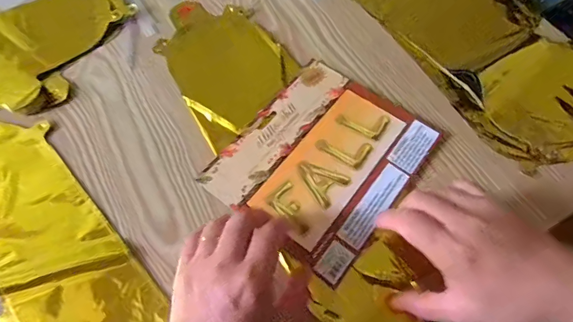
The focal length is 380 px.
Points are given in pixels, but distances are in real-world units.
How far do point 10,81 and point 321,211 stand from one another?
0.373 meters

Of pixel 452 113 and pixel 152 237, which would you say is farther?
pixel 452 113

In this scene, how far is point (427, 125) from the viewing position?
39.9 centimetres

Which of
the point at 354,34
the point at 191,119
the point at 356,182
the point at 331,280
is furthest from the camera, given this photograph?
the point at 354,34

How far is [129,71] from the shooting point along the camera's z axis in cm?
43.1

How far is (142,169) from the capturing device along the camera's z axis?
1.245 feet

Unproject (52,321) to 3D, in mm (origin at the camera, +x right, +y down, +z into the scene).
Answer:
(-196, 135, 318)

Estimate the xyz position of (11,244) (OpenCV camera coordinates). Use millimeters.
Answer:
(-248, 76, 344)

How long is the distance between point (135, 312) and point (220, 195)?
0.399 feet

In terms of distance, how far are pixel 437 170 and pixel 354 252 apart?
0.123 meters

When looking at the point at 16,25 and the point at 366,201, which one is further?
the point at 16,25

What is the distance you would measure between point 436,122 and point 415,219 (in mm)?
163

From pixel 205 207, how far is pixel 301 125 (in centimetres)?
12.7

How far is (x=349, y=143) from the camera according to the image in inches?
15.11

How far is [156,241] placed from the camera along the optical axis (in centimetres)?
34.6

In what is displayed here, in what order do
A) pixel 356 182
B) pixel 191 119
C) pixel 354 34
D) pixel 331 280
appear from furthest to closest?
1. pixel 354 34
2. pixel 191 119
3. pixel 356 182
4. pixel 331 280

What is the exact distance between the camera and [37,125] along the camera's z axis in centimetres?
39.8

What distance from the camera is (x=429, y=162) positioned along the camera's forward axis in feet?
1.263

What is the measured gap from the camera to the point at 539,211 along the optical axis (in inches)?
14.13

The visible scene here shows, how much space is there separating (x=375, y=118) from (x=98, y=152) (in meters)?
0.287

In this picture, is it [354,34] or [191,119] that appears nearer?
[191,119]

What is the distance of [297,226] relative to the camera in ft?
1.125

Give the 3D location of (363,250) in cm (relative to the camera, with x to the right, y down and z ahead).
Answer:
(6.8, 7.9, 33.5)
